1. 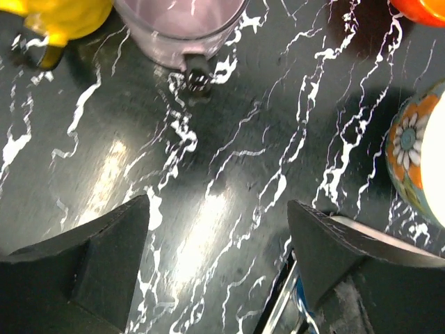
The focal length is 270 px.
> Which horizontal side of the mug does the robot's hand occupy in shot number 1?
left
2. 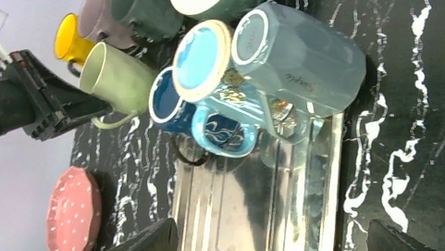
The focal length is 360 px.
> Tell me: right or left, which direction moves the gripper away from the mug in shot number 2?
left
